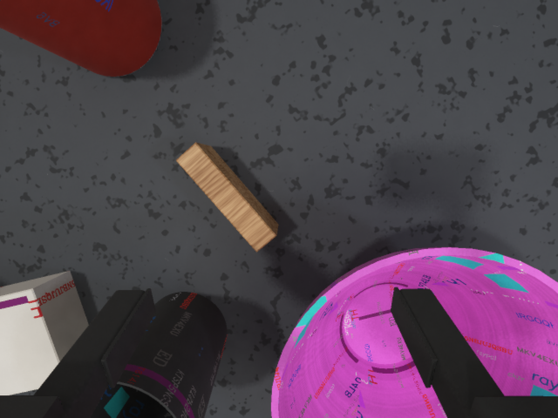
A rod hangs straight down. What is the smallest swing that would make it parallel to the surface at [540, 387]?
28°
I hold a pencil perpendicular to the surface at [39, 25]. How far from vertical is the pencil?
90°
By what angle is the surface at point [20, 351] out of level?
0°
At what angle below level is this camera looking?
82°
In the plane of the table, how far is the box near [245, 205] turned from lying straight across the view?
50°
